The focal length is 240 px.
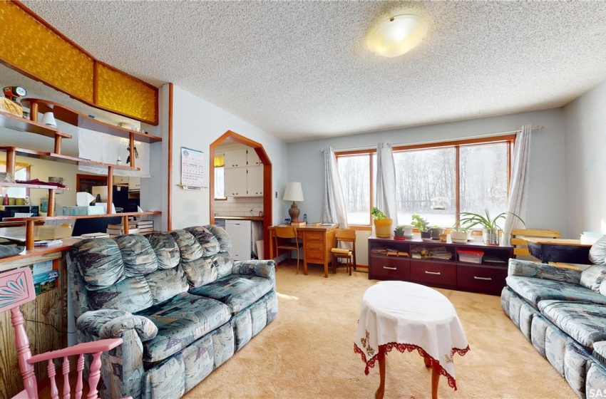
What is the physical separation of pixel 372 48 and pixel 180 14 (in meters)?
1.40

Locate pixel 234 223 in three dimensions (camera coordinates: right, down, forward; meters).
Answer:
(-1.30, 0.46, 4.51)

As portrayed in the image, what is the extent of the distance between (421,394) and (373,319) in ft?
1.88

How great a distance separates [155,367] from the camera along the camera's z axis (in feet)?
4.57

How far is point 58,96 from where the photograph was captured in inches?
102

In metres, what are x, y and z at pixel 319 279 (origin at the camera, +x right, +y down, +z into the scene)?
(0.25, 1.27, 3.73)

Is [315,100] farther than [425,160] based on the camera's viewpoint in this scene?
No

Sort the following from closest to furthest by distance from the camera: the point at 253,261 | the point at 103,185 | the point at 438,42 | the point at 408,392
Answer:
the point at 408,392, the point at 438,42, the point at 253,261, the point at 103,185

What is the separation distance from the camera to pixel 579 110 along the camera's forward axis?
2.81m

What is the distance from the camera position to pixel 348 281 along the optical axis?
12.0 ft

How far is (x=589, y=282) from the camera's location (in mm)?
2023

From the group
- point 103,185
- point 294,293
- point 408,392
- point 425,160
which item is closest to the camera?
point 408,392

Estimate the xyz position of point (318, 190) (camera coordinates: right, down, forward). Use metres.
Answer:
(0.30, -0.18, 4.70)

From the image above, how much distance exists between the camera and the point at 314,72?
229 centimetres

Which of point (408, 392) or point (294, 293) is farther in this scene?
point (294, 293)

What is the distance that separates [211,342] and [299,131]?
342 centimetres

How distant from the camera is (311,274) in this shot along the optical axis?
4000 millimetres

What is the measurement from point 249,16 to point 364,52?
3.15ft

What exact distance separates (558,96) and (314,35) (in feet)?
10.3

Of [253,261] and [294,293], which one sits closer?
[253,261]

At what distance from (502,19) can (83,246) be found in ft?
10.8

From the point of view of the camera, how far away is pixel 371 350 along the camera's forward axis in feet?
4.73

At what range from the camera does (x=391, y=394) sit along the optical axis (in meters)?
1.51
